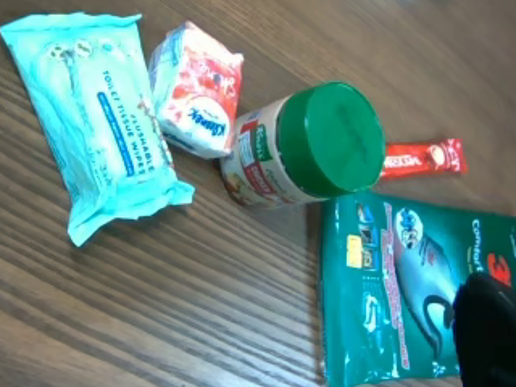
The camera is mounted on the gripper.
(1) Is the teal wipes pack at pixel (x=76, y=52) within a radius of 50 centimeters around the gripper fingertips? Reply YES or NO.
Solution: YES
(2) Fingertips to the small red-and-white packet at pixel (x=431, y=158), what's the distance?
Solution: 42.4 centimeters
(3) What is the current distance between the fingertips and the green-lidded jar?
Solution: 20.2 centimeters
